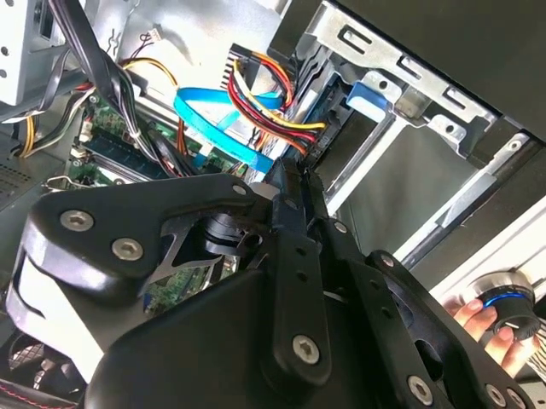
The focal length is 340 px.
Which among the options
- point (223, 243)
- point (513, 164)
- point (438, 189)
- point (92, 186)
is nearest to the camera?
point (223, 243)

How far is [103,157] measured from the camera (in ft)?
0.964

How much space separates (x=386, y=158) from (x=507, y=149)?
5.81 inches

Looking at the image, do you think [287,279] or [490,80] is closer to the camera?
[287,279]

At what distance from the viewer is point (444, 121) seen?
0.142 metres

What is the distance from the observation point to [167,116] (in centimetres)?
31.0

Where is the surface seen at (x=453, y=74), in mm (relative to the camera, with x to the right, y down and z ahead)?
(64, -45, 118)

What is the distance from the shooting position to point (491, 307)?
14.48 inches

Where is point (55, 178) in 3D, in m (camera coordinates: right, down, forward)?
(-0.203, -0.023, 0.315)

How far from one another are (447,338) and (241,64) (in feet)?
0.449

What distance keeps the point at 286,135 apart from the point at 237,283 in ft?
0.297

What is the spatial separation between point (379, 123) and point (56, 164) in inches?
12.59

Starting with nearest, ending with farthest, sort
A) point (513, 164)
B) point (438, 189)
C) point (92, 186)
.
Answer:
point (513, 164), point (438, 189), point (92, 186)

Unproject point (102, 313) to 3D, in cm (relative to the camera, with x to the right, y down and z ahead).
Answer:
(-3.2, 2.1, 6.5)

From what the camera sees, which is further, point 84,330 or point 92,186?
point 92,186

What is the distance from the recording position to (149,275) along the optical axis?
69mm

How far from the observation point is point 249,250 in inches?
4.28

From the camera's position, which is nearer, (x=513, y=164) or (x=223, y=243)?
(x=223, y=243)

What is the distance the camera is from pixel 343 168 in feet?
0.540

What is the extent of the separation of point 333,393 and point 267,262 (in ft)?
0.114

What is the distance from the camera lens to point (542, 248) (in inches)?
14.46

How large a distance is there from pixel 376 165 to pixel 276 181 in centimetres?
18.1

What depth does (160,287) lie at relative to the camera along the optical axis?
41.7 centimetres
